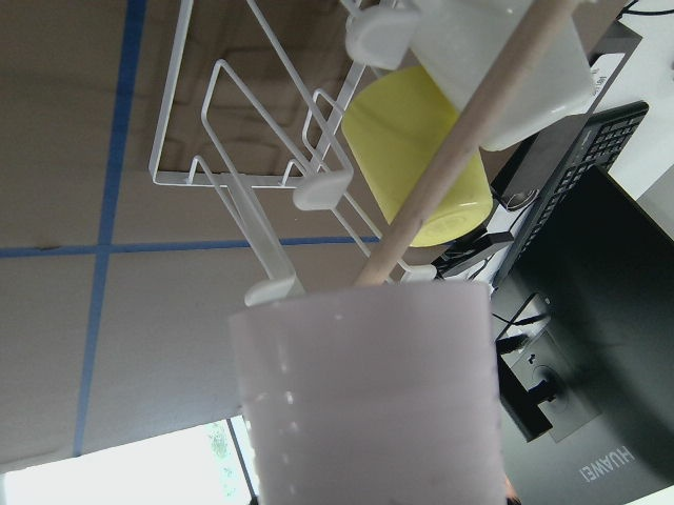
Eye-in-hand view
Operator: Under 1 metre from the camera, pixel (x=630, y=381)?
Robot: Yes
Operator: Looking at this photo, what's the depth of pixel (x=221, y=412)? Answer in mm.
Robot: 728 millimetres
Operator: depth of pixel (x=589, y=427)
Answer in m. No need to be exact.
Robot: 0.63 metres
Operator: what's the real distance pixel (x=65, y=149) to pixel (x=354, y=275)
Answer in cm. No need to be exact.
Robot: 35 centimetres
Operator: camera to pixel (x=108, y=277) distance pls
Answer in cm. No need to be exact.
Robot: 41 centimetres
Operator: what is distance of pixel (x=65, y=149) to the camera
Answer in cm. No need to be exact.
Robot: 31 centimetres
